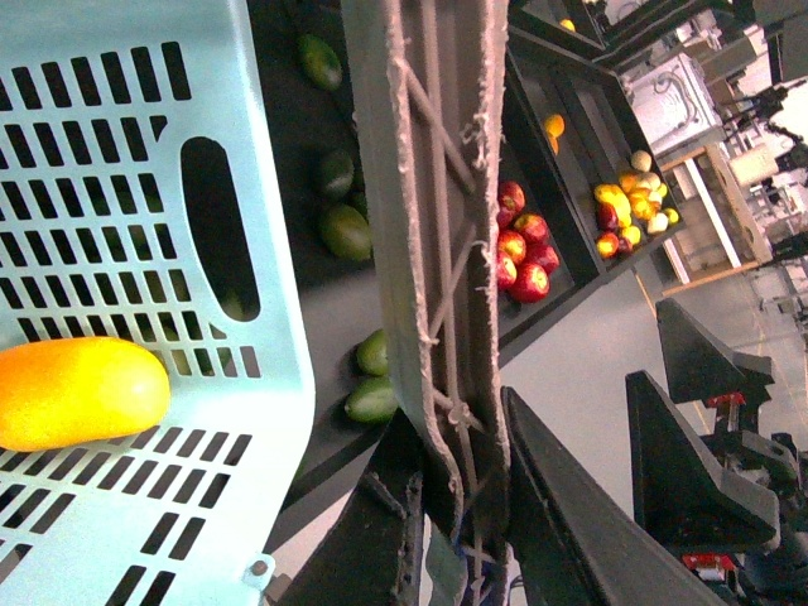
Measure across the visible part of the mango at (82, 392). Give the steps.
Actual size ≈ 5.4 cm
Edges: (78, 337), (87, 441)
Size in the image = √((87 - 78)² + (441 - 337)²) = 104 px
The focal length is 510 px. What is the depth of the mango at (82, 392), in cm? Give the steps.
Depth = focal length · actual size / size in the image = 510 · 5.4 / 104 = 26.5 cm
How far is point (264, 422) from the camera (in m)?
0.281
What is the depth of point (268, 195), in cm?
23.7
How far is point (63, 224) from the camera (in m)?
0.252
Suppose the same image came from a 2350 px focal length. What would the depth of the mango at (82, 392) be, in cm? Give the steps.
Depth = focal length · actual size / size in the image = 2350 · 5.4 / 104 = 122.0 cm
